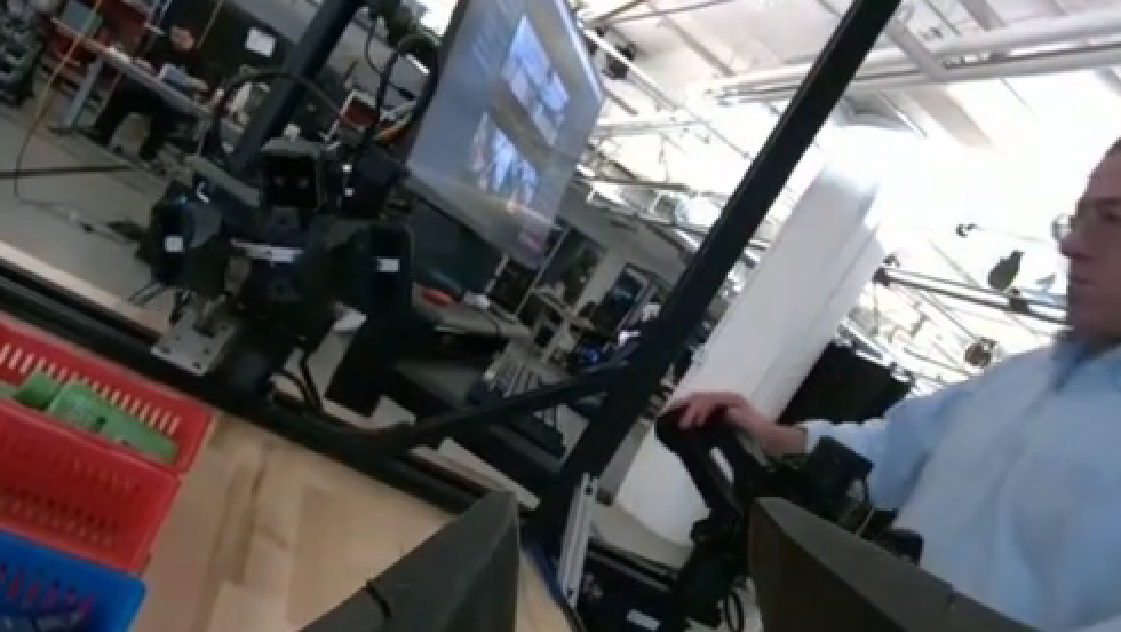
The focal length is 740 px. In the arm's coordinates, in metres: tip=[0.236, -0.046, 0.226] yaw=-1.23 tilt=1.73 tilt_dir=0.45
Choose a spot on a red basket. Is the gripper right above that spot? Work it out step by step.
Red basket: pixel (46, 482)
Spot straight below the gripper: below the image
Offset right in the image ≈ -0.189 m
Offset up in the image ≈ 0.230 m
Image right, in the arm's axes = (cos(yaw), sin(yaw)) = (cos(-1.23), sin(-1.23)) = (0.334, -0.942)
Image up, in the arm's axes = (-sin(yaw), cos(yaw)) = (0.942, 0.334)
Move = offset right * image right + offset up * image up = -0.189 * (0.334, -0.942) + 0.230 * (0.942, 0.334) = (0.154, 0.255) m
Target = tip + move = (0.236, -0.046) + (0.154, 0.255) = (0.390, 0.209) m
Length of the move = sqrt(0.154^2 + 0.255^2) = 0.298 m
Lined up (within 0.02 m)? 0.298 >= 0.02, so no
